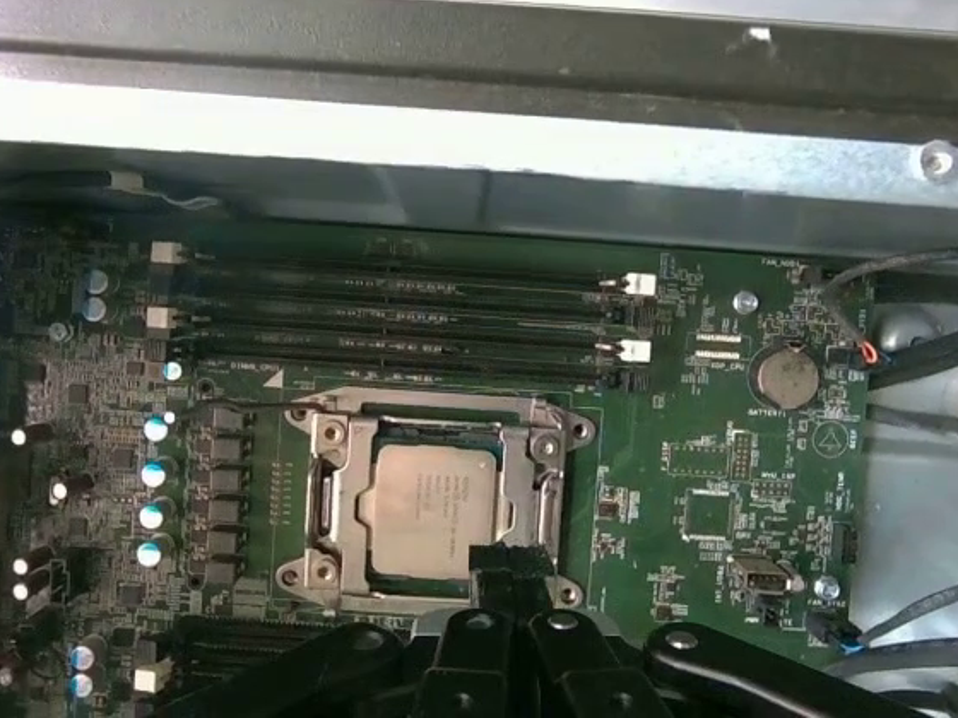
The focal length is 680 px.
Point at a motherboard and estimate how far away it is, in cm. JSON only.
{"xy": [272, 423], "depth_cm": 22.9}
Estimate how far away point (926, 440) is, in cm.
24.4
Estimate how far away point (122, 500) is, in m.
0.229
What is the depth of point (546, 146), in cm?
7.8
